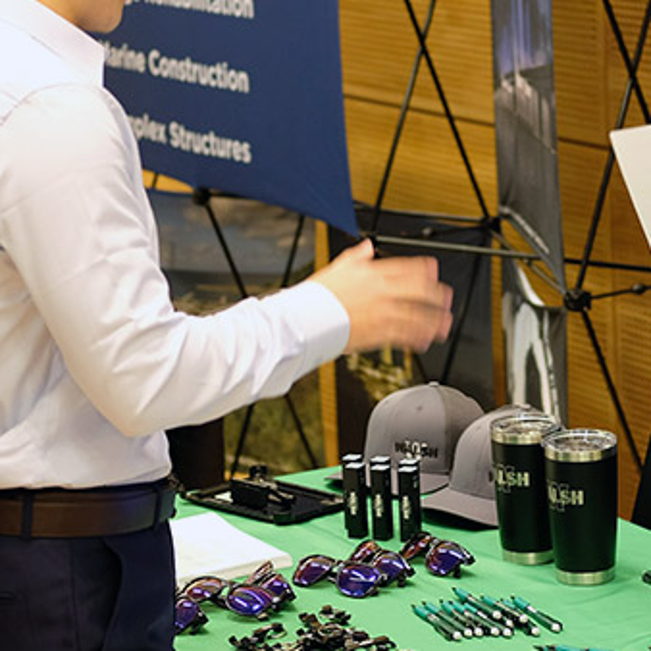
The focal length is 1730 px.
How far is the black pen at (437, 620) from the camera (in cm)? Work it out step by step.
Opposite edges: (416, 604), (460, 641)
Real size across the view: about 7.3 cm
Size in pixels = sqrt((460 - 416)^2 + (641 - 604)^2) = 57 px
Depth = focal length * real size / size in pixels = 1730 * 7.3 / 57 = 221.6 cm
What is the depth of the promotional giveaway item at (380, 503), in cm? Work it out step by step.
Opposite edges: (380, 456), (383, 541)
Real size across the view: about 12.5 cm
Size in pixels = sqrt((383 - 380)^2 + (541 - 456)^2) = 85 px
Depth = focal length * real size / size in pixels = 1730 * 12.5 / 85 = 254.4 cm
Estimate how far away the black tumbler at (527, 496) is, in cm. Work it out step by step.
Opposite edges: (525, 411), (518, 564)
Real size across the view: about 21.2 cm
Size in pixels = sqrt((525 - 518)^2 + (564 - 411)^2) = 153 px
Depth = focal length * real size / size in pixels = 1730 * 21.2 / 153 = 239.7 cm
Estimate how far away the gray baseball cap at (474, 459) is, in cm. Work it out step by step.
Opposite edges: (511, 405), (464, 525)
Real size across the view: about 19.4 cm
Size in pixels = sqrt((511 - 464)^2 + (525 - 405)^2) = 129 px
Depth = focal length * real size / size in pixels = 1730 * 19.4 / 129 = 260.2 cm
